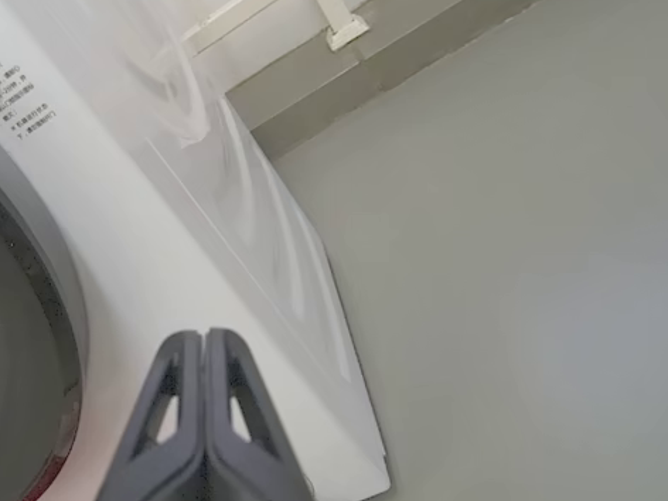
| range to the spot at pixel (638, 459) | 0.588 m |
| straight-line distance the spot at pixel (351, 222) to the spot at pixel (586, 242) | 0.333 m |
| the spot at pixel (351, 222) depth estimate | 1.032 m |
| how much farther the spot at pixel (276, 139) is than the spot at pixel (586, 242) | 0.482 m |
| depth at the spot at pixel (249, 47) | 1.365 m |
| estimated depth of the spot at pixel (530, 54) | 1.150 m |
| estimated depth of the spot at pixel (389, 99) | 1.279 m |
